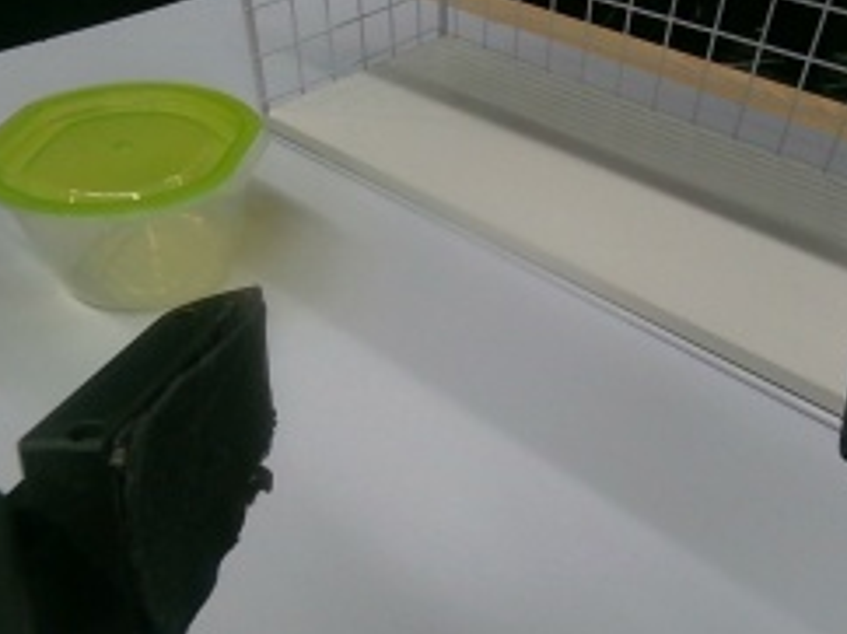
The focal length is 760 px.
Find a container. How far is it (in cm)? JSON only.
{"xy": [117, 187], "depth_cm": 27.8}
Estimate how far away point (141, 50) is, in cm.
51.3
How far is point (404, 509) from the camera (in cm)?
24.9
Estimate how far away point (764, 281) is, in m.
0.326
